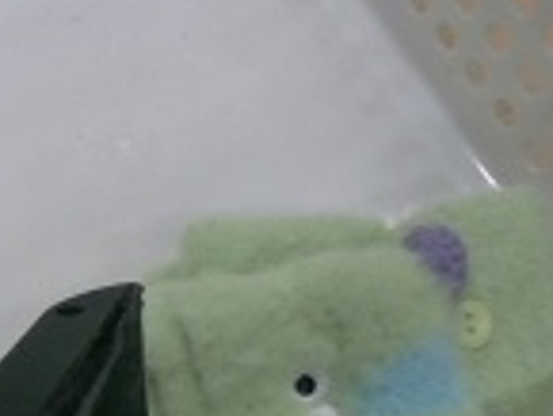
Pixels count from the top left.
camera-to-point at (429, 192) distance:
25 centimeters
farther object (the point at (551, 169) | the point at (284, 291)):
the point at (551, 169)
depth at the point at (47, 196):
23 centimeters
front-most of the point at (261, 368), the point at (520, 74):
the point at (261, 368)
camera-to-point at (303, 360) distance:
17 centimeters
